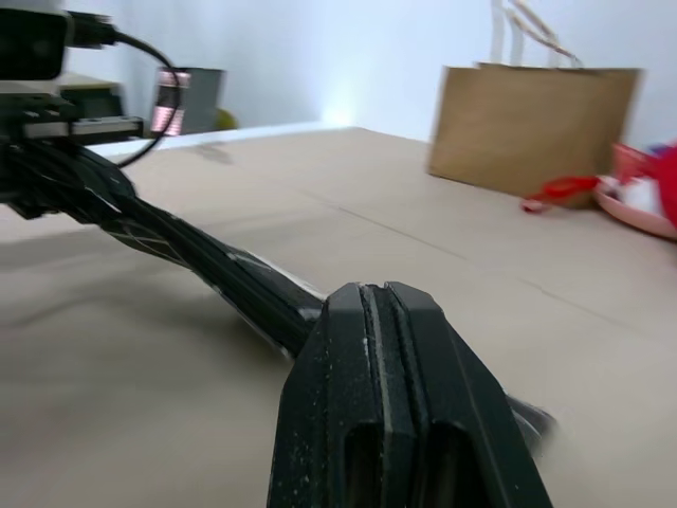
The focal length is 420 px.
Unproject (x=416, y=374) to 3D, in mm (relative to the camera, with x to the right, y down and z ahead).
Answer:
(12, 18, 63)

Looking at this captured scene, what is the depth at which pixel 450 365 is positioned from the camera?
64 mm

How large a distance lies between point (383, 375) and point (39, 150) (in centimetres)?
20.3

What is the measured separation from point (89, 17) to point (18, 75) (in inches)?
2.13

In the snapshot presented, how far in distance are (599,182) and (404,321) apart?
503 millimetres

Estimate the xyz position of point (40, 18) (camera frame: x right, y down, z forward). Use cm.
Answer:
(-13.7, -11.0, 19.4)

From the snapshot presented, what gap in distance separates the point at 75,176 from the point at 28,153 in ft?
0.09

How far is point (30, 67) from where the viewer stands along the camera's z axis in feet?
0.64

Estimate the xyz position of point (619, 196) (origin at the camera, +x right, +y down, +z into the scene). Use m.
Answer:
(0.313, -0.062, 0.455)

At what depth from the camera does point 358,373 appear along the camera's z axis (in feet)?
0.20

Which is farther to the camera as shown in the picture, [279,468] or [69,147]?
[69,147]

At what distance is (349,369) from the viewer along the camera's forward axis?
6.3cm

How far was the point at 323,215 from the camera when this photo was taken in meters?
0.43

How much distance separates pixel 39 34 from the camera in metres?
0.20

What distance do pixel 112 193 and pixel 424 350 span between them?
0.526ft

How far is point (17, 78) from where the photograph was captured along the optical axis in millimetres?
194

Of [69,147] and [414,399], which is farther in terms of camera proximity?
[69,147]

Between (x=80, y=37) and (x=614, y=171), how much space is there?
1.802 ft

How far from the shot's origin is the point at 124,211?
0.17 metres

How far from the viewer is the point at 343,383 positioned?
0.06m
